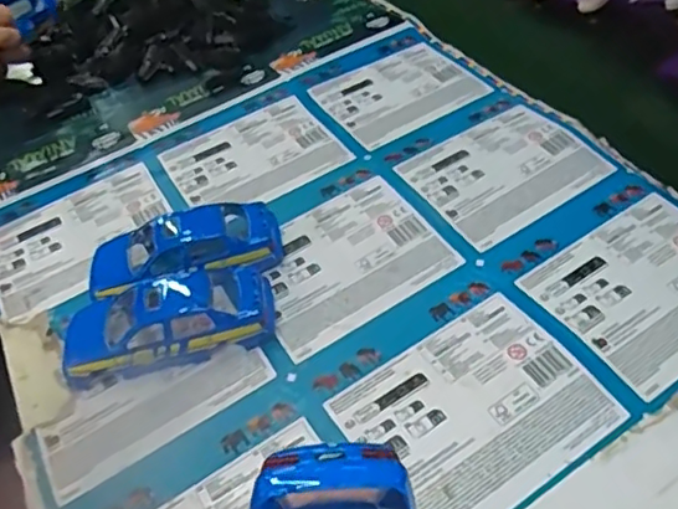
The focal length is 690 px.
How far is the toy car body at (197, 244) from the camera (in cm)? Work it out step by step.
Edges: (91, 264), (280, 233)
Real size ≈ 13.4 cm
Size in the image = √((280 - 91)² + (264 - 233)²) = 192 px
Depth = focal length × real size / size in the image = 690 × 13.4 / 192 = 48.2 cm
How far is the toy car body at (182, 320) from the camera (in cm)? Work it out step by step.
Edges: (63, 347), (274, 296)
Real size ≈ 13.7 cm
Size in the image = √((274 - 63)² + (347 - 296)²) = 217 px
Depth = focal length × real size / size in the image = 690 × 13.7 / 217 = 43.6 cm
